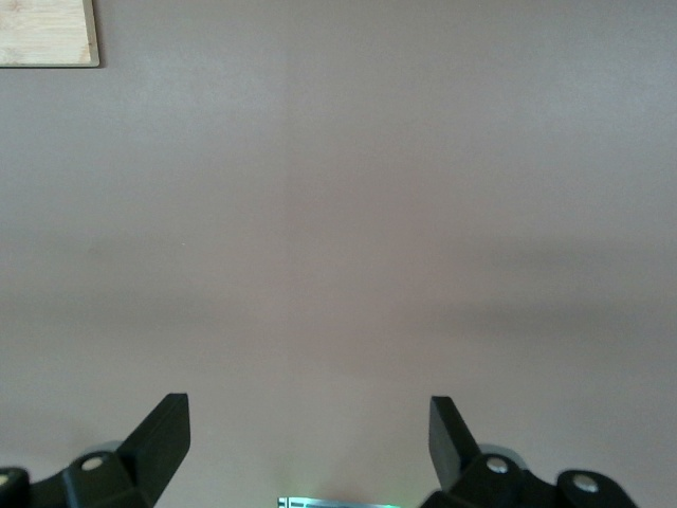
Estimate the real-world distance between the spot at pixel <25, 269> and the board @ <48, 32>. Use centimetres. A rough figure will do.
Going straight from the spot at pixel <25, 269> to the board @ <48, 32> covers 32 cm.

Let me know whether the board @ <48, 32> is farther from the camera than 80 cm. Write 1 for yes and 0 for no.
0

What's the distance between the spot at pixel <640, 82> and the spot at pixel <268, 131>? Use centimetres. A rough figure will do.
The spot at pixel <640, 82> and the spot at pixel <268, 131> sit about 44 cm from each other.

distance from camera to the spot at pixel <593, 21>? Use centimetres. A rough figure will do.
From where the picture was taken, the spot at pixel <593, 21> is about 45 cm away.

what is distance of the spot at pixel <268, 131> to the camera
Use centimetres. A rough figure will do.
Along the camera's viewing axis, the spot at pixel <268, 131> is 51 cm out.

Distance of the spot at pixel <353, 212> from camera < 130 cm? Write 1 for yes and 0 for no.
1

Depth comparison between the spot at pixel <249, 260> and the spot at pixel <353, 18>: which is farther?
Of the spot at pixel <249, 260> and the spot at pixel <353, 18>, the more distant from the viewpoint is the spot at pixel <249, 260>.

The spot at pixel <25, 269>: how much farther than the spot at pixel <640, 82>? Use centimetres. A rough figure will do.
The depth of the spot at pixel <25, 269> minus the depth of the spot at pixel <640, 82> comes out to 12 cm.

